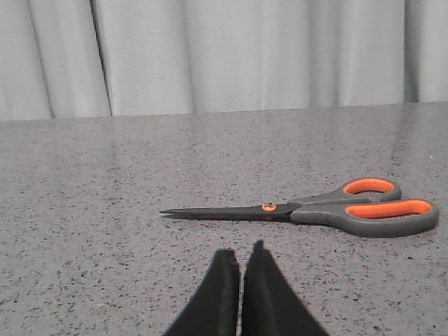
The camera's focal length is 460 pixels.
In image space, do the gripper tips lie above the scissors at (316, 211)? no
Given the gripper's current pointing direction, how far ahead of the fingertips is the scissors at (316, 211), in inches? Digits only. 7.9
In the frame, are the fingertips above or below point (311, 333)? above
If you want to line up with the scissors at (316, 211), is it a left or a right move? right
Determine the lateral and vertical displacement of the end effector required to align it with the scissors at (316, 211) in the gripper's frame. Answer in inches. 2.2 right / 3.4 down
